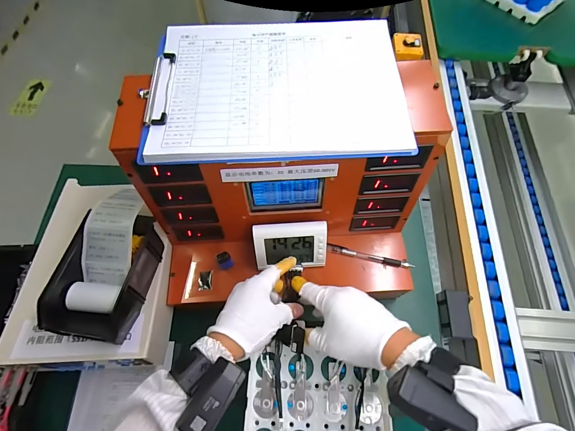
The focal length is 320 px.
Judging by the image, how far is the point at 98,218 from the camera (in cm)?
46.1

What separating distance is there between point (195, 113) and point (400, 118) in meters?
0.242

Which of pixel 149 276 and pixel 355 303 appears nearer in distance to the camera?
pixel 355 303

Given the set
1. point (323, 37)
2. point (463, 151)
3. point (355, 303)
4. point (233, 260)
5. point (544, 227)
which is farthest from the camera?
point (544, 227)

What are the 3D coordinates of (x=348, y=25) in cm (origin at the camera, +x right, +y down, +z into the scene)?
(8.4, -26.2, 43.3)

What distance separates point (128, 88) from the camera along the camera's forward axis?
0.404 m

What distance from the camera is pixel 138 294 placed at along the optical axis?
0.471m

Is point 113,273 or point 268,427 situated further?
point 113,273

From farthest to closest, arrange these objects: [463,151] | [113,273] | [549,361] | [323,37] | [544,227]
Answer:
[544,227] → [549,361] → [463,151] → [113,273] → [323,37]

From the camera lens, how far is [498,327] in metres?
0.561

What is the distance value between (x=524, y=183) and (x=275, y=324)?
1.140m

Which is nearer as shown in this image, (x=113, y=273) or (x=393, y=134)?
(x=393, y=134)

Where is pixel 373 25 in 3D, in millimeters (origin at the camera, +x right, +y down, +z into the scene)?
(117, -260, 430)

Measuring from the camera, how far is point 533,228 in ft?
3.398

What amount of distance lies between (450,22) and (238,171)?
1.021m

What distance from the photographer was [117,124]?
15.05 inches

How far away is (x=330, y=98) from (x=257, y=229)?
21.1cm

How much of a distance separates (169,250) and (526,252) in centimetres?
113.6

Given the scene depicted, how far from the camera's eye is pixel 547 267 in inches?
38.52

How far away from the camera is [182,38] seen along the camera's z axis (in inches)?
16.81

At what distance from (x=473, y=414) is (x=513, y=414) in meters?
0.038

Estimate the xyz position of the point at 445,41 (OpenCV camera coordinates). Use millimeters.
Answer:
(528, -582, 1053)

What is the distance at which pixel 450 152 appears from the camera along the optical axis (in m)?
0.698
